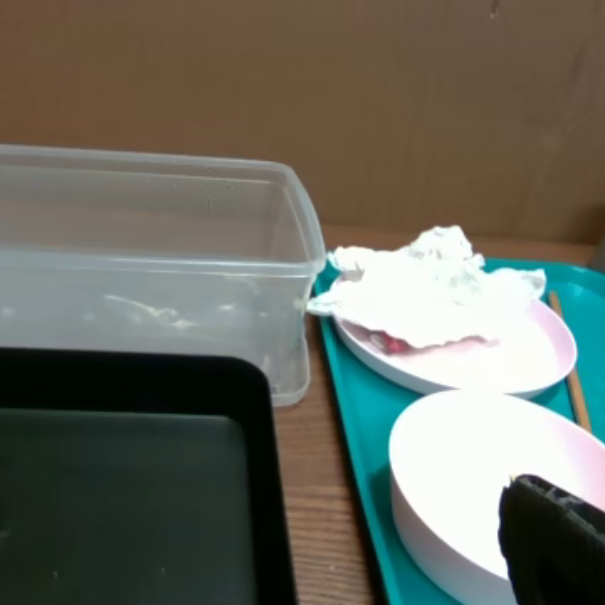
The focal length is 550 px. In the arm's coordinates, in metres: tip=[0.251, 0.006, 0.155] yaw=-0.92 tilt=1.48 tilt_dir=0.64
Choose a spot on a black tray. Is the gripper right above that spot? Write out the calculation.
Black tray: pixel (7, 471)
Where the gripper would land: below the picture
Error right in the picture ≈ -0.113 m
Error up in the picture ≈ 0.141 m
Picture right, in the arm's axes = (cos(yaw), sin(yaw)) = (cos(-0.92), sin(-0.92)) = (0.606, -0.796)
Picture up, in the arm's axes = (-sin(yaw), cos(yaw)) = (0.796, 0.606)
Move = error right × picture right + error up × picture up = -0.113 × (0.606, -0.796) + 0.141 × (0.796, 0.606) = (0.044, 0.175) m
Target = tip + move = (0.251, 0.006) + (0.044, 0.175) = (0.295, 0.181) m
Length of the move = √(0.044² + 0.175²) = 0.180 m
Lined up (within 0.02 m)? 0.180 ≥ 0.02, so no
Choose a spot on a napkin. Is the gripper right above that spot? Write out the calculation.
Napkin: pixel (427, 276)
Where the gripper would land: below the picture
Error right in the picture ≈ 0.156 m
Error up in the picture ≈ 0.310 m
Picture right, in the arm's axes = (cos(yaw), sin(yaw)) = (cos(-0.92), sin(-0.92)) = (0.606, -0.796)
Picture up, in the arm's axes = (-sin(yaw), cos(yaw)) = (0.796, 0.606)
Move = error right × picture right + error up × picture up = 0.156 × (0.606, -0.796) + 0.310 × (0.796, 0.606) = (0.341, 0.064) m
Target = tip + move = (0.251, 0.006) + (0.341, 0.064) = (0.592, 0.070) m
Length of the move = √(0.341² + 0.064²) = 0.347 m
Lined up (within 0.02 m)? 0.347 ≥ 0.02, so no
